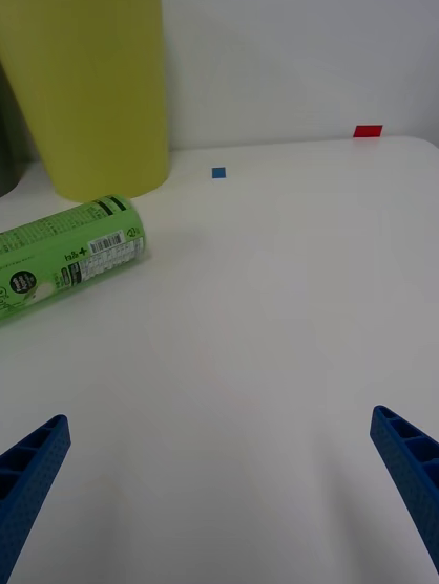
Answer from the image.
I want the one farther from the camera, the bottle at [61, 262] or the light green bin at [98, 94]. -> light green bin
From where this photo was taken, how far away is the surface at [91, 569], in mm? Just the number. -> 193
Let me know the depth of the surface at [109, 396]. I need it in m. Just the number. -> 0.28
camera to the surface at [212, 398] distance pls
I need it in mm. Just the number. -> 273
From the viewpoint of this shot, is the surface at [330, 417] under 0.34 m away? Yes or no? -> Yes.
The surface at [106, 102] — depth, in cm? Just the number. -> 45
